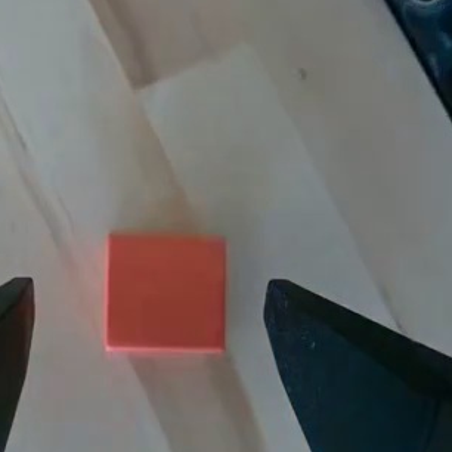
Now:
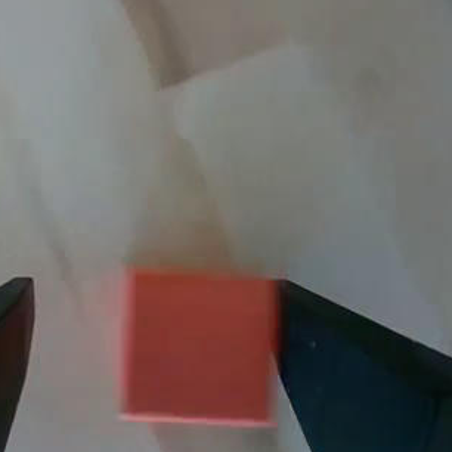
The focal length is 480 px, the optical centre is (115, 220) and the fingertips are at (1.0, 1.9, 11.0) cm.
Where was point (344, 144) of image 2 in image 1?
[286, 129]
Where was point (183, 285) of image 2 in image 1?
[150, 242]
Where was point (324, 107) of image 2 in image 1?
[268, 99]
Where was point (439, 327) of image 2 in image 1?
[371, 281]
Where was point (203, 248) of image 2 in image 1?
[168, 213]
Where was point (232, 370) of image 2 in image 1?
[192, 307]
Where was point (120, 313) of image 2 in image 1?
[103, 273]
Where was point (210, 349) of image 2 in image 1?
[174, 292]
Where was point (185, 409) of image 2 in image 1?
[157, 342]
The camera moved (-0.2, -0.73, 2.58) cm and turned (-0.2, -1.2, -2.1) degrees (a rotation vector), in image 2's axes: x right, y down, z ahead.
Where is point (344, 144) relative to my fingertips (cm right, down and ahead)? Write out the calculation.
Match in image 1: (286, 129)
Lens distortion: small
With the camera's turn undone = (286, 129) rotated by (0.2, 1.2, 2.1) degrees = (301, 133)
Parallax in x = 301 - 344 = -43 px
Pixels from centre = 301 - 115 = 186 px
Depth = (focal length * move right - pixels from centre * move ahead) / parallax = (480 * (-0.2) - 186 * 2.58) / (-43) = (-96 - 479.88) / (-43) = -575.88 / (-43) = 13.4 cm
Right of the camera = (x - centre x) * depth / focal length = (344 - 115) * 13.4 / 480 = 6.4 cm
Down from the camera = (y - centre y) * depth / focal length = (144 - 220) * 13.4 / 480 = -2.1 cm
Offset = (right, down, depth) - fingertips = (6.4, -2.1, 13.4) - (1.0, 1.9, 11.0) = (5.4, -4.0, 2.4) cm
Between the fingers? no
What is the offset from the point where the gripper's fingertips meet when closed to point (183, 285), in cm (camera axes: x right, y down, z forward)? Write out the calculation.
Match in image 1: (150, 242)
Lens distortion: small
With the camera's turn undone = (150, 242) rotated by (0.2, 1.2, 2.1) degrees = (159, 242)
Parallax in y = 242 - 285 = -43 px
Pixels from centre = 242 - 220 = 22 px
Depth = (focal length * move down - pixels from centre * move ahead) / parallax = (480 * (-0.73) - 22 * 2.58) / (-43) = (-350.4 - 56.76) / (-43) = -407.16 / (-43) = 9.5 cm
Right of the camera = (x - centre x) * depth / focal length = (183 - 115) * 9.5 / 480 = 1.3 cm
Down from the camera = (y - centre y) * depth / focal length = (285 - 220) * 9.5 / 480 = 1.3 cm
Offset = (right, down, depth) - fingertips = (1.3, 1.3, 9.5) - (1.0, 1.9, 11.0) = (0.3, -0.6, -1.5) cm
Between the fingers? maybe
